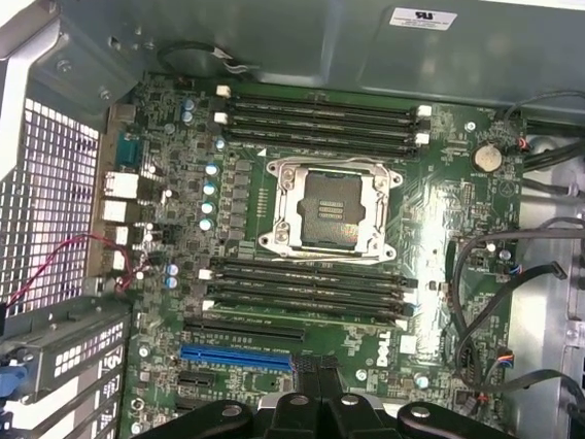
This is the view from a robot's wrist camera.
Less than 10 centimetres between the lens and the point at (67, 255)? no
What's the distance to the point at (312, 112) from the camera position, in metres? 0.311 metres
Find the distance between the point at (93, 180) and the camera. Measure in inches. 10.9 inches
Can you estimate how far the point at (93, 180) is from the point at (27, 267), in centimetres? 8.1 centimetres
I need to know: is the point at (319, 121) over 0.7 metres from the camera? no
